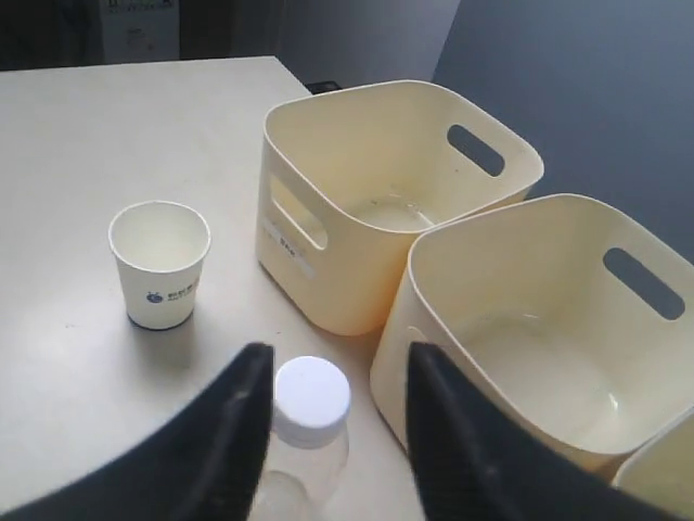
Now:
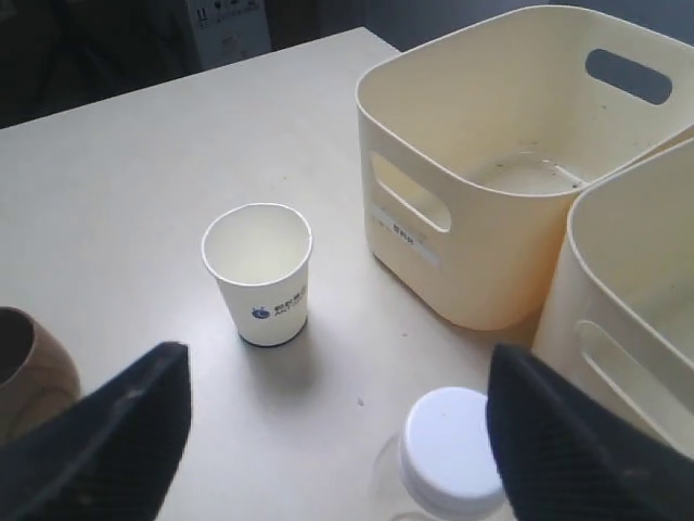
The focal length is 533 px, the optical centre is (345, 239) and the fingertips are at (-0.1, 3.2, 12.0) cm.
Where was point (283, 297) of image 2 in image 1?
[177, 286]
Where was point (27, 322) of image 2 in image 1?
out of view
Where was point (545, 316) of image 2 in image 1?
[387, 328]
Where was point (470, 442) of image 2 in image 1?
[323, 393]
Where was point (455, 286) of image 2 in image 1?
[324, 295]
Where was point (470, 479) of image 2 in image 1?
[321, 416]
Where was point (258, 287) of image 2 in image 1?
[157, 273]
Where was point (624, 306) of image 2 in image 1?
[444, 328]
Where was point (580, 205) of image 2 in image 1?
[420, 243]
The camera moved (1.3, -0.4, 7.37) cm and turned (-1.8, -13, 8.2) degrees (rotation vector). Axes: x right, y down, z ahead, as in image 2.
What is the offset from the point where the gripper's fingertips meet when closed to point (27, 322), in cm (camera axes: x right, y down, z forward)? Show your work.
In image 1: out of view, so can't triangulate
Depth by eye ≈ 31.6 cm
Right of the camera ≈ -18.6 cm
Down from the camera ≈ 4.9 cm
From the fingertips = (right, down, depth) − fingertips = (-18.6, 4.9, 31.6) − (-0.1, 3.2, 12.0) = (-18.5, 1.7, 19.6) cm
Is that point where the fingertips would close? no
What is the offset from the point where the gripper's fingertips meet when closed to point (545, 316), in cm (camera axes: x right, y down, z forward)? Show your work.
In image 1: (387, 328)
Lens distortion: small
With the camera's turn undone = (387, 328) rotated by (1.8, 13, -8.2) degrees = (524, 299)
Parallax in x = 524 − 545 = -21 px
Pixels from centre = 524 − 345 = 179 px
Depth = (focal length × move right − pixels from centre × move ahead) ÷ parallax = (533 × 1.3 − 179 × 7.37) ÷ (-21) = (692.9 − 1319.23) ÷ (-21) = -626.33 ÷ (-21) = 29.8 cm
Right of the camera = (x − centre x) × depth ÷ focal length = (545 − 345) × 29.8 ÷ 533 = 11.2 cm
Down from the camera = (y − centre y) × depth ÷ focal length = (316 − 239) × 29.8 ÷ 533 = 4.3 cm
From the fingertips = (right, down, depth) − fingertips = (11.2, 4.3, 29.8) − (-0.1, 3.2, 12.0) = (11.3, 1.1, 17.8) cm
Is that point where the fingertips would close? no
